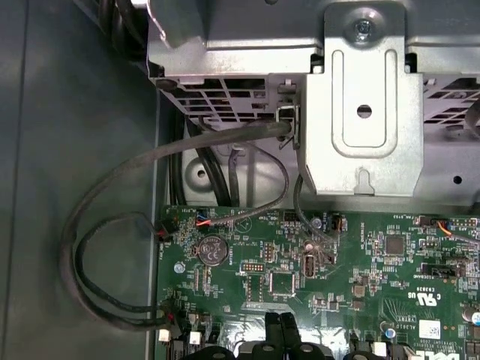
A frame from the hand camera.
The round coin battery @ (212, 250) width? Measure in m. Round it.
About 0.02 m.
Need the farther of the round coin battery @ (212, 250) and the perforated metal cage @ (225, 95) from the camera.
The round coin battery.
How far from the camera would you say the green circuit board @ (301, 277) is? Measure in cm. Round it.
About 20 cm.
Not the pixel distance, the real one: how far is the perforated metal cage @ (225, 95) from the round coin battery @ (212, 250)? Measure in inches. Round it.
About 4 in.
